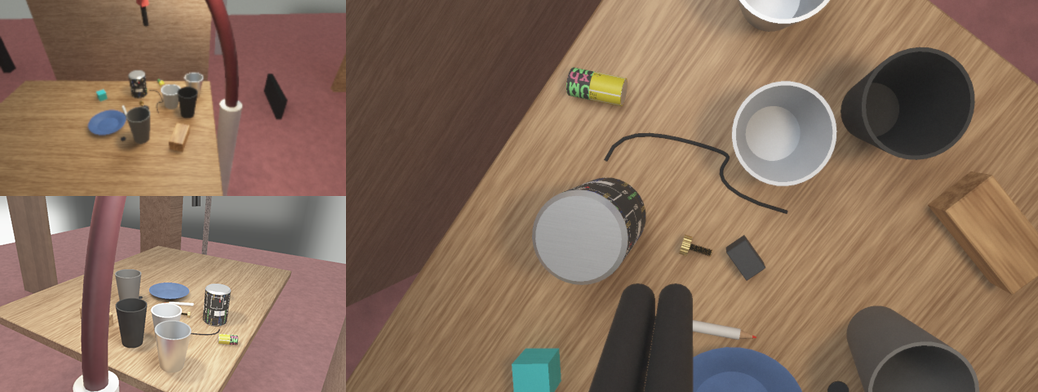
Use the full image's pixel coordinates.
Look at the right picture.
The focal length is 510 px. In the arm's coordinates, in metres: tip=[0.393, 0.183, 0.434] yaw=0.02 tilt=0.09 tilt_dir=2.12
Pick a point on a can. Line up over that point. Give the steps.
Can: at (589, 230)
Spot straight below the gripper: (698, 184)
Gap right in the picture ~ -0.078 m
Gap up in the picture ~ -0.023 m
Picture right, in the arm's axes = (cos(yaw), sin(yaw)) = (cos(0.02), sin(0.02)) = (1.000, 0.020)
Picture up, in the arm's axes = (-sin(yaw), cos(yaw)) = (-0.020, 1.000)
Move = gap right * picture right + gap up * picture up = -0.078 * (1.000, 0.020) + (-0.023) * (-0.020, 1.000) = (-0.078, -0.025) m
Target = tip + move = (0.393, 0.183) + (-0.078, -0.025) = (0.315, 0.158) m
Distance to move = sqrt((-0.078)**2 + (-0.025)**2) = 0.082 m
Lined up already (within 0.02 m)? 0.082 >= 0.02, so no
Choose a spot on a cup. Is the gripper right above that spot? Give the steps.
Cup: at (784, 133)
Spot straight below the gripper: (698, 184)
Gap right in the picture ~ 0.081 m
Gap up in the picture ~ 0.048 m
Picture right, in the arm's axes = (cos(yaw), sin(yaw)) = (cos(0.02), sin(0.02)) = (1.000, 0.020)
Picture up, in the arm's axes = (-sin(yaw), cos(yaw)) = (-0.020, 1.000)
Move = gap right * picture right + gap up * picture up = 0.081 * (1.000, 0.020) + 0.048 * (-0.020, 1.000) = (0.080, 0.050) m
Target = tip + move = (0.393, 0.183) + (0.080, 0.050) = (0.473, 0.233) m
Distance to move = sqrt(0.080**2 + 0.050**2) = 0.094 m
Lined up (within 0.02 m)? 0.094 >= 0.02, so no
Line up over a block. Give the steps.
Block: at (745, 258)
Spot straight below the gripper: (698, 184)
Gap right in the picture ~ 0.045 m
Gap up in the picture ~ -0.065 m
Picture right, in the arm's axes = (cos(yaw), sin(yaw)) = (cos(0.02), sin(0.02)) = (1.000, 0.020)
Picture up, in the arm's axes = (-sin(yaw), cos(yaw)) = (-0.020, 1.000)
Move = gap right * picture right + gap up * picture up = 0.045 * (1.000, 0.020) + (-0.065) * (-0.020, 1.000) = (0.046, -0.064) m
Target = tip + move = (0.393, 0.183) + (0.046, -0.064) = (0.439, 0.119) m
Distance to move = sqrt(0.046**2 + (-0.064)**2) = 0.079 m
Lined up already (within 0.02 m)? 0.079 >= 0.02, so no
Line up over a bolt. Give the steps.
Bolt: at (689, 246)
Spot straight below the gripper: (698, 184)
Gap right in the picture ~ -0.007 m
Gap up in the picture ~ -0.058 m
Picture right, in the arm's axes = (cos(yaw), sin(yaw)) = (cos(0.02), sin(0.02)) = (1.000, 0.020)
Picture up, in the arm's axes = (-sin(yaw), cos(yaw)) = (-0.020, 1.000)
Move = gap right * picture right + gap up * picture up = -0.007 * (1.000, 0.020) + (-0.058) * (-0.020, 1.000) = (-0.006, -0.058) m
Target = tip + move = (0.393, 0.183) + (-0.006, -0.058) = (0.387, 0.125) m
Distance to move = sqrt((-0.006)**2 + (-0.058)**2) = 0.058 m
Lined up already (within 0.02 m)? 0.058 >= 0.02, so no
